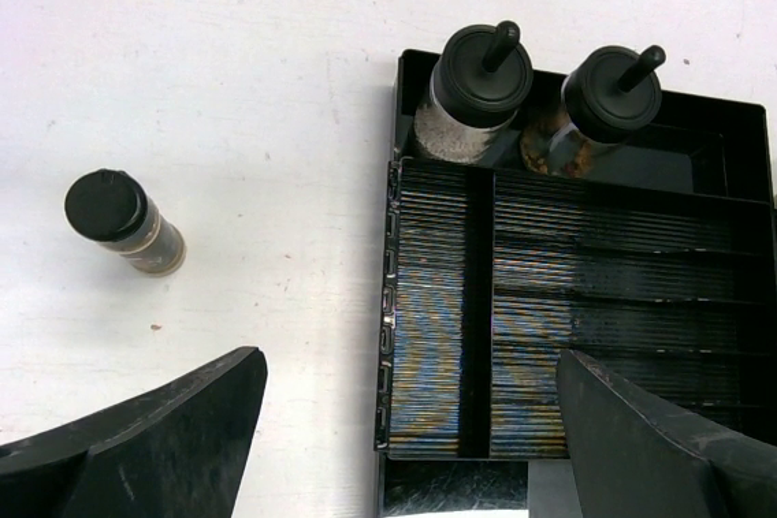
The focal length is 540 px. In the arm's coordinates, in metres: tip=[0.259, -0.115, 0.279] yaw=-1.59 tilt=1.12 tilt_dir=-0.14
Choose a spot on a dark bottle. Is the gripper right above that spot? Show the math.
Dark bottle: at (107, 207)
Spot straight below the gripper: (335, 395)
Gap right in the picture ≈ -0.135 m
Gap up in the picture ≈ 0.094 m
Picture right, in the arm's axes = (cos(yaw), sin(yaw)) = (cos(-1.59), sin(-1.59)) = (-0.019, -1.000)
Picture up, in the arm's axes = (-sin(yaw), cos(yaw)) = (1.000, -0.019)
Move = gap right × picture right + gap up × picture up = -0.135 × (-0.019, -1.000) + 0.094 × (1.000, -0.019) = (0.097, 0.133) m
Goal = tip + move = (0.259, -0.115) + (0.097, 0.133) = (0.356, 0.018) m
Distance to move = √(0.097² + 0.133²) = 0.165 m
Lined up (within 0.02 m)? 0.165 ≥ 0.02, so no
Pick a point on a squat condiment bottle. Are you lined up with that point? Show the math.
Squat condiment bottle: at (482, 75)
Spot straight below the gripper: (335, 395)
Gap right in the picture ≈ 0.074 m
Gap up in the picture ≈ 0.196 m
Picture right, in the arm's axes = (cos(yaw), sin(yaw)) = (cos(-1.59), sin(-1.59)) = (-0.019, -1.000)
Picture up, in the arm's axes = (-sin(yaw), cos(yaw)) = (1.000, -0.019)
Move = gap right × picture right + gap up × picture up = 0.074 × (-0.019, -1.000) + 0.196 × (1.000, -0.019) = (0.195, -0.078) m
Goal = tip + move = (0.259, -0.115) + (0.195, -0.078) = (0.454, -0.193) m
Distance to move = √(0.195² + (-0.078)²) = 0.210 m
Lined up (within 0.02 m)? 0.210 ≥ 0.02, so no
